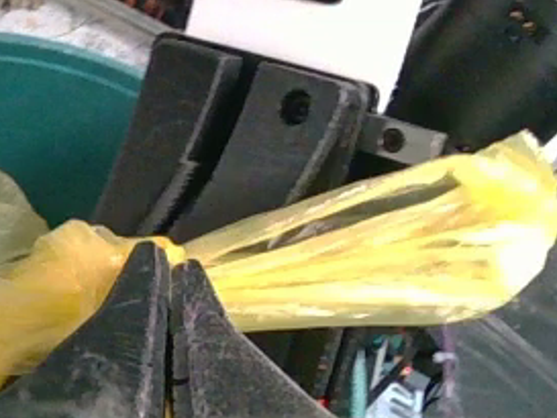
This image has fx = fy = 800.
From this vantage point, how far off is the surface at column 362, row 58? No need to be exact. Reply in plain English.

Estimated at 204 mm.

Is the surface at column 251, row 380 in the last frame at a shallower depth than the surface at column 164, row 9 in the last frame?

yes

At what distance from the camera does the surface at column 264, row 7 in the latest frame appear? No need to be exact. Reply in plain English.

208 mm from the camera.

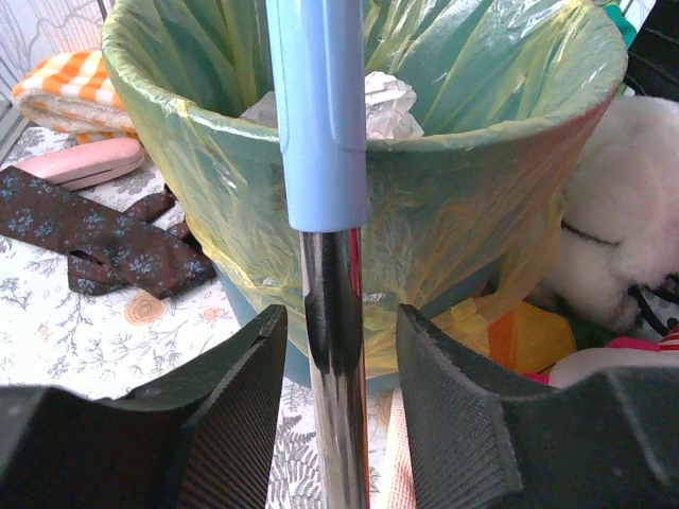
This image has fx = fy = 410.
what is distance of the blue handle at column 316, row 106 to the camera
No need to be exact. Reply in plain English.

101 mm.

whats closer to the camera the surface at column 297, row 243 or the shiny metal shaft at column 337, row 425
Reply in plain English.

The shiny metal shaft at column 337, row 425, it seems.

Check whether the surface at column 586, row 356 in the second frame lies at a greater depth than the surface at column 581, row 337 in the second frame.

no

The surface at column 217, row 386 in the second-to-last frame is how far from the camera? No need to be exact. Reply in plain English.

It's about 85 mm away.

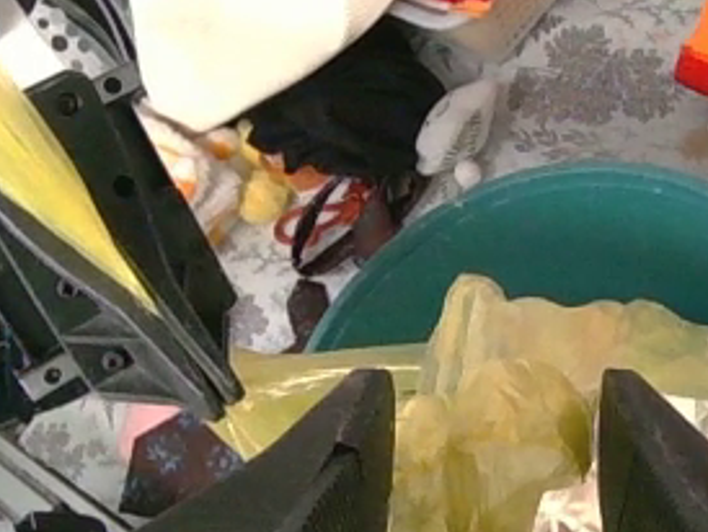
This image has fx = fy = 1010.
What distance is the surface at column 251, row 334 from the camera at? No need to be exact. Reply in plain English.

It's roughly 860 mm from the lens.

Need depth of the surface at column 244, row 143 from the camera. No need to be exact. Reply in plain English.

Around 906 mm.

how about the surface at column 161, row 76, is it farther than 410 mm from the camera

yes

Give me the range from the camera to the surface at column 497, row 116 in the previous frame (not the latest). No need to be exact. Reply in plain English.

282 mm from the camera.

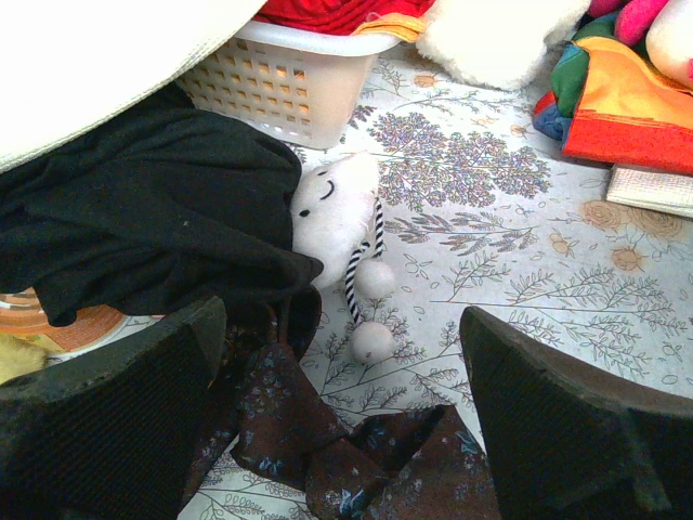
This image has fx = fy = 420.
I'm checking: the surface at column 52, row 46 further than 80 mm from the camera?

yes

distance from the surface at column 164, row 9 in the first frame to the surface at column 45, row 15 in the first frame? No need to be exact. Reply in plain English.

That's roughly 148 mm.

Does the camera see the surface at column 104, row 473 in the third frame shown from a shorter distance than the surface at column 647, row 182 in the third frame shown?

no

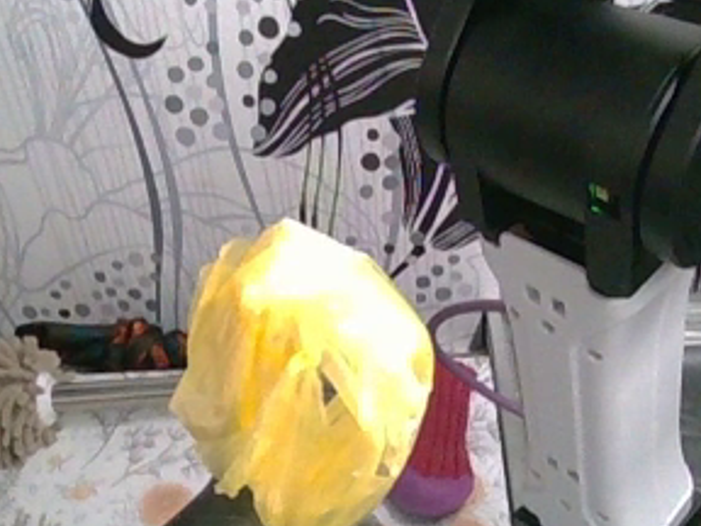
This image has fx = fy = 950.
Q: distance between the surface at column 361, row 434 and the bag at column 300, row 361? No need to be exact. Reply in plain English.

About 10 mm.

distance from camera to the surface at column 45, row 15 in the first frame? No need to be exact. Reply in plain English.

I'd estimate 781 mm.

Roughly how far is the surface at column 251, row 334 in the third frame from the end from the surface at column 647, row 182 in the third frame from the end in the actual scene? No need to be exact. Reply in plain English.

I get 492 mm.

